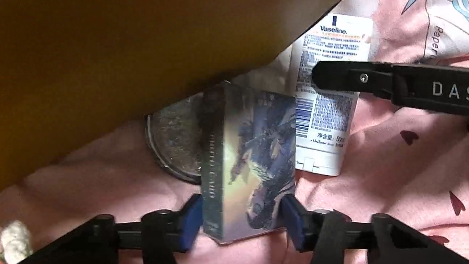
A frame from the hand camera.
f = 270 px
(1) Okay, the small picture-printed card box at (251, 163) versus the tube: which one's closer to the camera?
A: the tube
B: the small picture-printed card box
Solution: B
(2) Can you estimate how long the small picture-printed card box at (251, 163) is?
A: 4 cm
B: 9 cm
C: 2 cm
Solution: B
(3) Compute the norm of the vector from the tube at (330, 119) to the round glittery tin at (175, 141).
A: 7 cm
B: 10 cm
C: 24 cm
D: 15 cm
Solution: B
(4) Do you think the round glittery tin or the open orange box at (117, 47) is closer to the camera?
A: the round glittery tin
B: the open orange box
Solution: B
